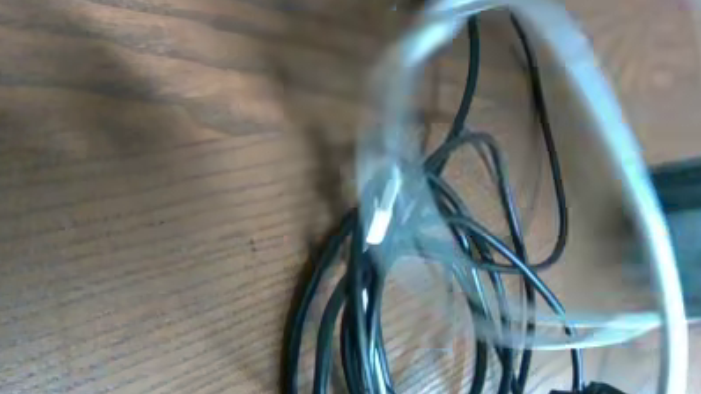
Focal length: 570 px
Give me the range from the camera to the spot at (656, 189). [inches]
4.4 in

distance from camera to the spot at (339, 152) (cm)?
22.6 cm

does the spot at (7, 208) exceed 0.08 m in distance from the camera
yes

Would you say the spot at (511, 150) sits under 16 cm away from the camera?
no

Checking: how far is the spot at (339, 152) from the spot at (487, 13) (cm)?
17.2 cm

